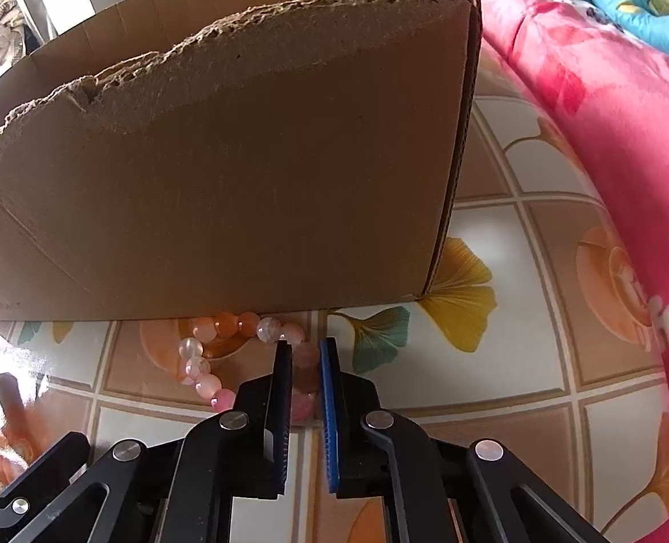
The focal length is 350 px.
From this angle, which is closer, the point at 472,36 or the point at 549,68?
the point at 472,36

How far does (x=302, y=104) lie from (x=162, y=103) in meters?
0.032

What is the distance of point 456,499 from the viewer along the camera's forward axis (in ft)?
0.212

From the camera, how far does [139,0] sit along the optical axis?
19.0cm

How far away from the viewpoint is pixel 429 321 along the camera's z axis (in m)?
0.129

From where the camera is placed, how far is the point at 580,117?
8.02 inches

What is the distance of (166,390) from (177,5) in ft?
0.923

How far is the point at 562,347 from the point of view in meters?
0.113

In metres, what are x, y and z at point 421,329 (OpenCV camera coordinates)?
(0.033, 0.022, 0.128)

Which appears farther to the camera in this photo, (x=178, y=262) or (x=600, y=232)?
(x=600, y=232)

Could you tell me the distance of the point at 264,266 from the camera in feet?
0.378

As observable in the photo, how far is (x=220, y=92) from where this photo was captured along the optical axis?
0.209ft

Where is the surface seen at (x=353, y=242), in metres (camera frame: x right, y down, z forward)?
(0.006, -0.009, 0.107)

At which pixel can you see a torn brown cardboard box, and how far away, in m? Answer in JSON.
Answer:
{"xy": [209, 190], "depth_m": 0.087}

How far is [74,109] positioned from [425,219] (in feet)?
0.332

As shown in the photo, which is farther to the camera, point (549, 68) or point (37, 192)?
point (549, 68)

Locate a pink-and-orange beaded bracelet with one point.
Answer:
(209,344)

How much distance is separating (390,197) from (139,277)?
0.095m

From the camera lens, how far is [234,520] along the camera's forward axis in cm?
9.7
